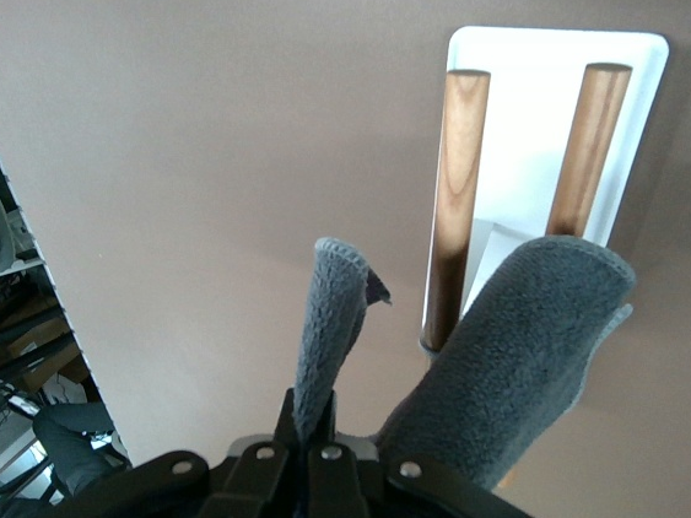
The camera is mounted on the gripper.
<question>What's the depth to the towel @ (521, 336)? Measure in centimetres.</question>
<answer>16.1</answer>
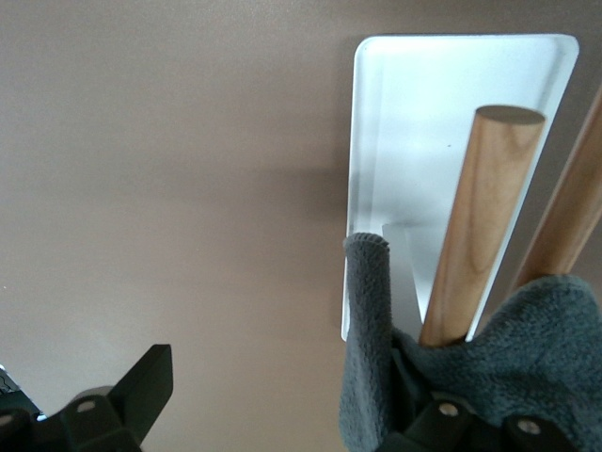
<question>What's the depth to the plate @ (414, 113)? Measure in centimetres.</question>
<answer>20.7</answer>
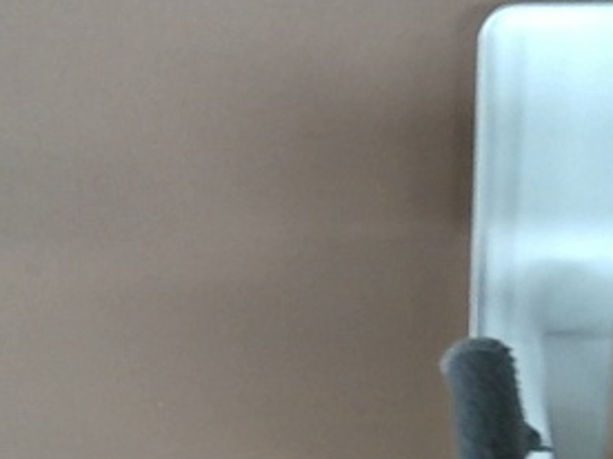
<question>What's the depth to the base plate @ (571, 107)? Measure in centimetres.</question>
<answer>26.8</answer>
